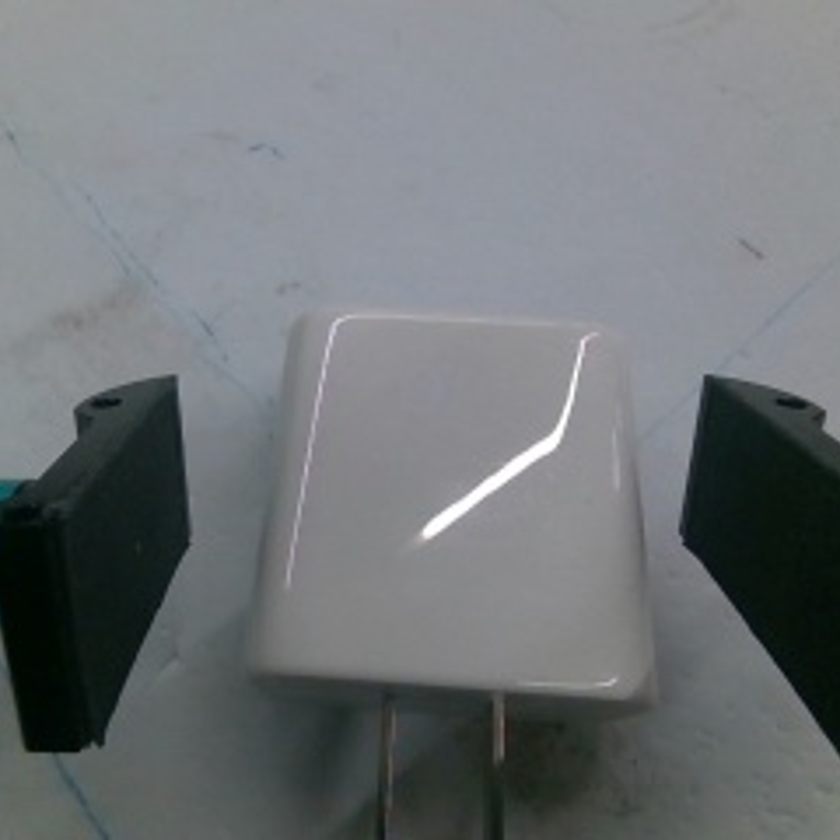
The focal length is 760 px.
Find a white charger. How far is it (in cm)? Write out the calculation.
Pixel: (456, 593)
Endpoints: (260, 574), (642, 574)
Span in the image = 642 - 260 = 382 px
Actual span: about 4.1 cm
Distance = focal length * actual span / span in the image = 760 * 4.1 / 382 = 8.2 cm
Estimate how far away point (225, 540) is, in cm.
11.0
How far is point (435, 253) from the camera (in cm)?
13.9
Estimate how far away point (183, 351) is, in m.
0.129
